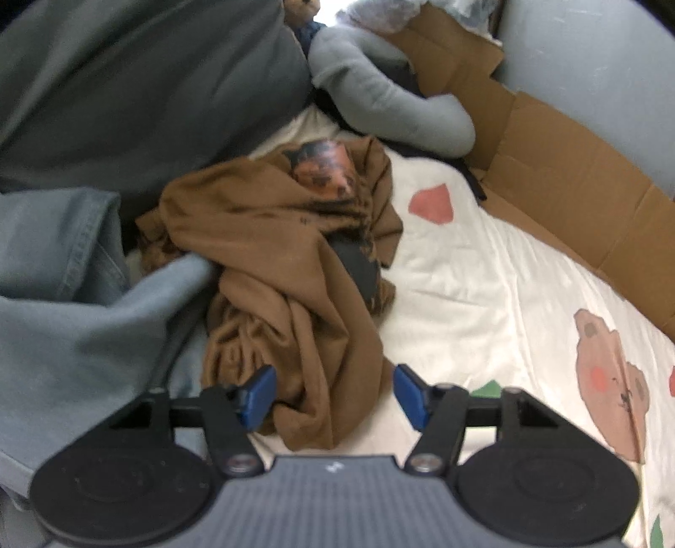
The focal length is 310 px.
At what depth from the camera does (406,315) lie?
0.297 m

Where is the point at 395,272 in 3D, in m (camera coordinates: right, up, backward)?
(0.060, 0.013, -0.325)

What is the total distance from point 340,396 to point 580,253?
1.824 feet

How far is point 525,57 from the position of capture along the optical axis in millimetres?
387

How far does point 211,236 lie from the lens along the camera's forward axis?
0.753 feet

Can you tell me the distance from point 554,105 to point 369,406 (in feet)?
1.935

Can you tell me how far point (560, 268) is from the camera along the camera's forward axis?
0.390 metres

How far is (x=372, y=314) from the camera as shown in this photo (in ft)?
0.889

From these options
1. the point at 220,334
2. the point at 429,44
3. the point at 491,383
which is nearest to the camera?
the point at 220,334

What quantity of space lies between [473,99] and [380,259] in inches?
16.39

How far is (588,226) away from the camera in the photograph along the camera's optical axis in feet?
1.436

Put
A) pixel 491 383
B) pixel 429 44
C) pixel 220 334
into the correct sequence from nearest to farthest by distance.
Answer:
pixel 220 334 < pixel 491 383 < pixel 429 44

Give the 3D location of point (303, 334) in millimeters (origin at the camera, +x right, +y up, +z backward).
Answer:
(-21, -31, -188)

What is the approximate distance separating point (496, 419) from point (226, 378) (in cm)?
15.0

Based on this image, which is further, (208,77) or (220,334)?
(208,77)

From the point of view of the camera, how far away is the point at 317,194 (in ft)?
0.830

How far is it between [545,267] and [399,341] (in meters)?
0.279

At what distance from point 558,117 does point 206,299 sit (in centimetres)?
59.9

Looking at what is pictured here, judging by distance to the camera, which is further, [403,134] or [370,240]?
[403,134]

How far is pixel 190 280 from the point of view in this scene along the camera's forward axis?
192 mm

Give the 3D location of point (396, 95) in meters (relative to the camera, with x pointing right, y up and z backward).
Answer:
(0.077, 0.255, -0.359)

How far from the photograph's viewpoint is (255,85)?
31.0cm

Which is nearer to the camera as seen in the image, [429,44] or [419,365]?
[419,365]
